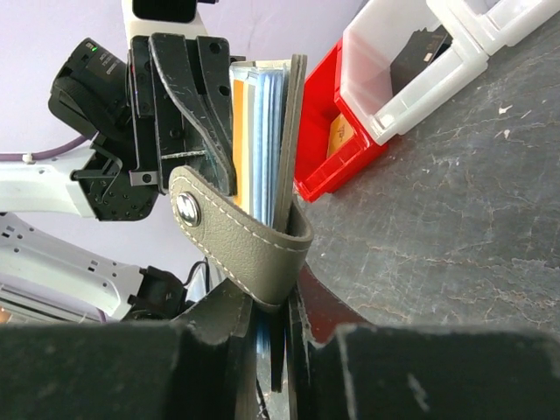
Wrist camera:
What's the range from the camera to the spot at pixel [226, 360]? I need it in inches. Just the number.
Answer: 1.9
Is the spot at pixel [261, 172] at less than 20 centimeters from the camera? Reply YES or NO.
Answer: YES
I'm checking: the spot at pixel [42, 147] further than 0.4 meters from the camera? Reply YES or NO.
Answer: YES
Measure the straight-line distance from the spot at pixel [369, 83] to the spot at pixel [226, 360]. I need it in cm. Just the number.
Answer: 41.9
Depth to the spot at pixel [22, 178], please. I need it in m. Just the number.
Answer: 0.361
